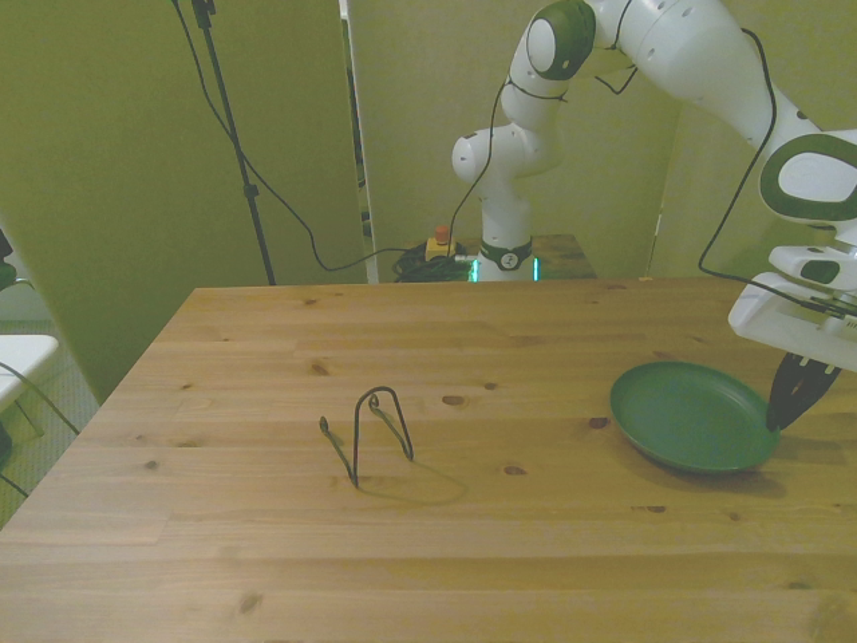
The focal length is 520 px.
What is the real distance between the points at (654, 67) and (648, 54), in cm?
1.7
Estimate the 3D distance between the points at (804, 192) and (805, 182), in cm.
0.9
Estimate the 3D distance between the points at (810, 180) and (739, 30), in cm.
21.1
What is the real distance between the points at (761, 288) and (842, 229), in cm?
9.4
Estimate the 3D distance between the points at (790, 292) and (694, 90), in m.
0.279
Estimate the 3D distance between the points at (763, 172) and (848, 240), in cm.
10.9
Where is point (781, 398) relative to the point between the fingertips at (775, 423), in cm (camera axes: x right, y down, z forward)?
-0.9, -3.4, -2.2
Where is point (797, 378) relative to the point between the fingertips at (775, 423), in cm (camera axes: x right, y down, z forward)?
0.1, -5.8, -3.4
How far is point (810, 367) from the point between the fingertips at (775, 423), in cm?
8.2
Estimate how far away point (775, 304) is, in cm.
55.3
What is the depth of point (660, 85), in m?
0.657
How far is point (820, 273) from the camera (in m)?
0.520
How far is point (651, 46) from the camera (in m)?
0.632
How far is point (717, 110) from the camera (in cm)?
66.7
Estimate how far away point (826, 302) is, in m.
0.535
